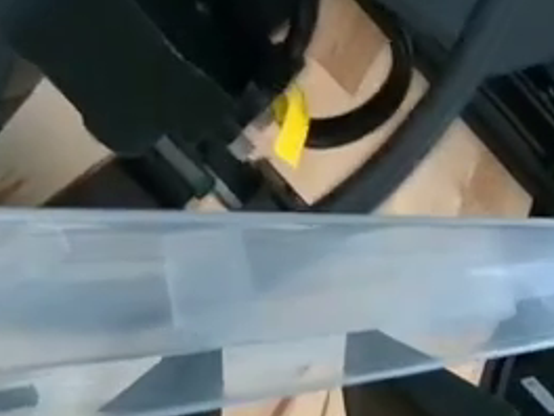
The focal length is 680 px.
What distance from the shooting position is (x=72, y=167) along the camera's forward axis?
282 millimetres

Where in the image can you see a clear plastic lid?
(152, 312)

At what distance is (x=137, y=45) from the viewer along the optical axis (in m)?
0.146

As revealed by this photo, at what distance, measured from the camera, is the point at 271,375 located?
0.082 m

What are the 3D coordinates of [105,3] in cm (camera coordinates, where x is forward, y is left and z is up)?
(14.3, 3.7, 4.3)

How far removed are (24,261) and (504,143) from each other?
1.521ft

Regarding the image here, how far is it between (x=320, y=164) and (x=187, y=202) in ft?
0.568

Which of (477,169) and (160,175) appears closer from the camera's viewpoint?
(160,175)

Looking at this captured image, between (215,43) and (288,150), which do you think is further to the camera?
(288,150)

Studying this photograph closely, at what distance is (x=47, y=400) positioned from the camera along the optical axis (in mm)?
69

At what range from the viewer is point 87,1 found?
144 mm

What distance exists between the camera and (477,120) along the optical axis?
19.33 inches

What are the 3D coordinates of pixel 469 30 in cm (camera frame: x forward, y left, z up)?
(12.3, -3.3, 3.0)

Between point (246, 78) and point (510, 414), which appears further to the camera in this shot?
point (246, 78)

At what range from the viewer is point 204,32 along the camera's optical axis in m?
0.156

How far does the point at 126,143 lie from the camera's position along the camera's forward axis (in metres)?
0.159

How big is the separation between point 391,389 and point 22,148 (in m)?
0.225
